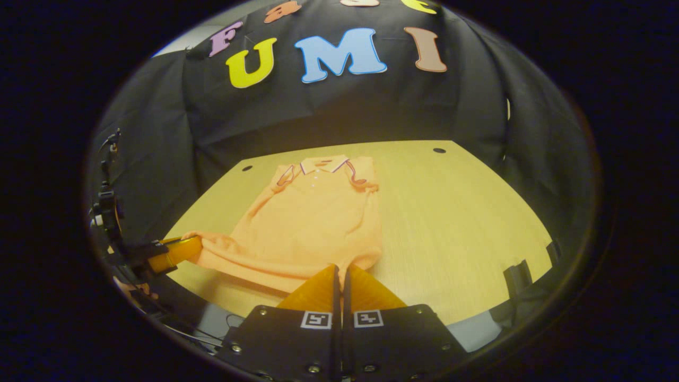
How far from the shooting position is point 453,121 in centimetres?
57.5

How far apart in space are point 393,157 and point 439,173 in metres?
0.178

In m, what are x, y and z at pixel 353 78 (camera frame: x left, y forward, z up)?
(-0.050, 0.510, 0.516)

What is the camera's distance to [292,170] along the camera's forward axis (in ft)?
1.775

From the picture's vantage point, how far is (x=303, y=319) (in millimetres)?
60

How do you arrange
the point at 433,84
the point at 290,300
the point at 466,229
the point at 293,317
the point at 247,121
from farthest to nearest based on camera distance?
the point at 247,121 > the point at 433,84 > the point at 466,229 > the point at 290,300 > the point at 293,317

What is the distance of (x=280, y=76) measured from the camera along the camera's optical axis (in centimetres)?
51.2

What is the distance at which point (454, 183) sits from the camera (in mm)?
388

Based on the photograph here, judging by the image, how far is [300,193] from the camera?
44.9cm

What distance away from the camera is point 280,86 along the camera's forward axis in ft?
1.784

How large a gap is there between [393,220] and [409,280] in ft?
0.474

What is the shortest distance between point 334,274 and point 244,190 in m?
0.515

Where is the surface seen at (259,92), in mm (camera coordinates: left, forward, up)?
(362, 560, 523)

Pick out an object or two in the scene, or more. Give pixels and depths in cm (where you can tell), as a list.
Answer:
- dark bracket (517, 275)
- wooden table (456, 212): 30.9 cm
- orange polo shirt (313, 223): 35.1 cm

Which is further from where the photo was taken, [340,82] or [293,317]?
[340,82]

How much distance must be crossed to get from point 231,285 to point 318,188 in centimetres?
34.6

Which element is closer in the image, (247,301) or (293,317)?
(293,317)

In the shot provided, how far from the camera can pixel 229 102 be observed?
578mm
